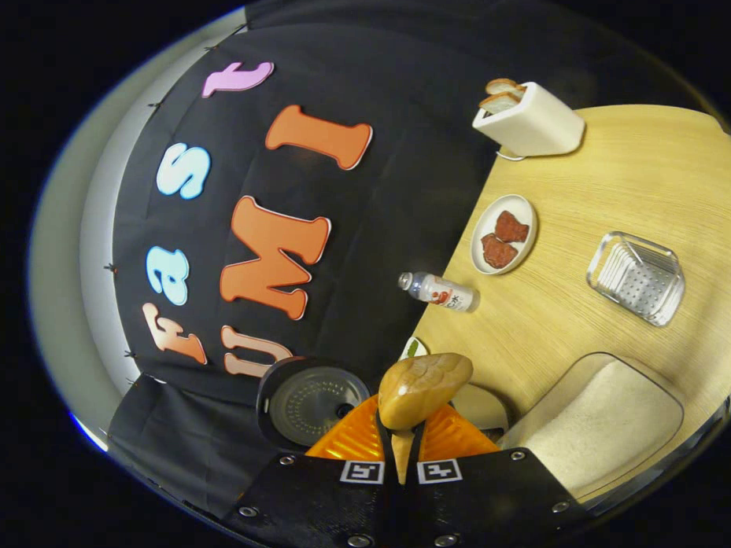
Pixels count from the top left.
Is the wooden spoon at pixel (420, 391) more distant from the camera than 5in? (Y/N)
N
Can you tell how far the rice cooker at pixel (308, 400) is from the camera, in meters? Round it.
Roughly 0.38m.
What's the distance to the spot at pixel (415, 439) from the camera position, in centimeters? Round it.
Its depth is about 8cm.
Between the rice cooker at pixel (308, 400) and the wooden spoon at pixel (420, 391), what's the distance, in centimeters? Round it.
Best guess: 37cm.
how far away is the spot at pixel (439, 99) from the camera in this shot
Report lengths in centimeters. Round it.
Roughly 59cm.
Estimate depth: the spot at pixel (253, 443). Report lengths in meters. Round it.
About 0.74m from the camera.
